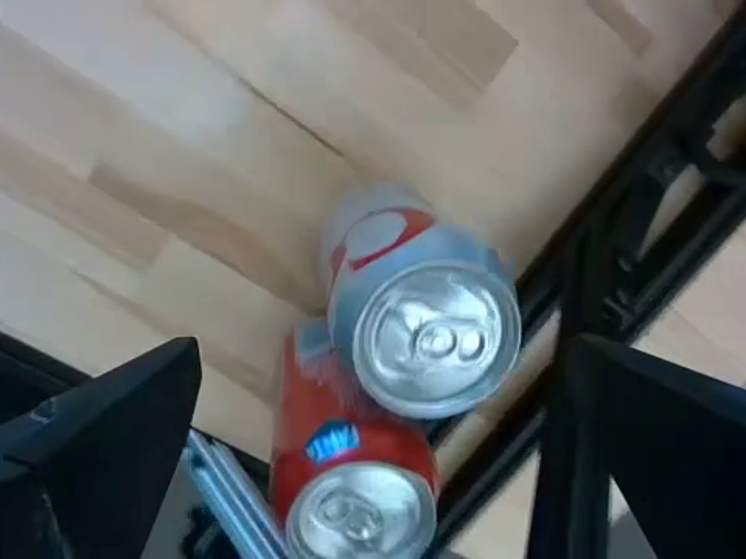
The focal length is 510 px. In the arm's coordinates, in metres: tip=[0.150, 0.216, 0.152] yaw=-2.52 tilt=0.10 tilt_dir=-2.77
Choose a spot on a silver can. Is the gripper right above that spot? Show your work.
Silver can: at (421, 323)
Going straight down, the gripper lands at: (364, 270)
Error right in the picture ≈ 0.016 m
Error up in the picture ≈ -0.014 m
Picture right, in the arm's axes = (cos(yaw), sin(yaw)) = (cos(-2.52), sin(-2.52)) = (-0.813, -0.582)
Picture up, in the arm's axes = (-sin(yaw), cos(yaw)) = (0.582, -0.813)
Move = error right × picture right + error up × picture up = 0.016 × (-0.813, -0.582) + (-0.014) × (0.582, -0.813) = (-0.021, 0.002) m
Goal = tip + move = (0.150, 0.216) + (-0.021, 0.002) = (0.129, 0.218) m
Length of the move = √((-0.021)² + 0.002²) = 0.021 m
Lined up (within 0.02 m)? 0.021 ≥ 0.02, so no
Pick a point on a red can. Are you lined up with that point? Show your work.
Red can: at (347, 482)
Going straight down, the gripper lands at: (364, 270)
Error right in the picture ≈ -0.007 m
Error up in the picture ≈ -0.071 m
Picture right, in the arm's axes = (cos(yaw), sin(yaw)) = (cos(-2.52), sin(-2.52)) = (-0.813, -0.582)
Picture up, in the arm's axes = (-sin(yaw), cos(yaw)) = (0.582, -0.813)
Move = error right × picture right + error up × picture up = -0.007 × (-0.813, -0.582) + (-0.071) × (0.582, -0.813) = (-0.036, 0.062) m
Goal = tip + move = (0.150, 0.216) + (-0.036, 0.062) = (0.114, 0.278) m
Length of the move = √((-0.036)² + 0.062²) = 0.072 m
Lined up (within 0.02 m)? 0.072 ≥ 0.02, so no
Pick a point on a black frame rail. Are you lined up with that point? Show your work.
Black frame rail: at (631, 202)
Going straight down, the gripper lands at: (364, 270)
Error right in the picture ≈ 0.144 m
Error up in the picture ≈ 0.000 m
Picture right, in the arm's axes = (cos(yaw), sin(yaw)) = (cos(-2.52), sin(-2.52)) = (-0.813, -0.582)
Picture up, in the arm's axes = (-sin(yaw), cos(yaw)) = (0.582, -0.813)
Move = error right × picture right + error up × picture up = 0.144 × (-0.813, -0.582) + 0.000 × (0.582, -0.813) = (-0.117, -0.084) m
Goal = tip + move = (0.150, 0.216) + (-0.117, -0.084) = (0.033, 0.132) m
Length of the move = √((-0.117)² + (-0.084)²) = 0.144 m
Lined up (within 0.02 m)? 0.144 ≥ 0.02, so no
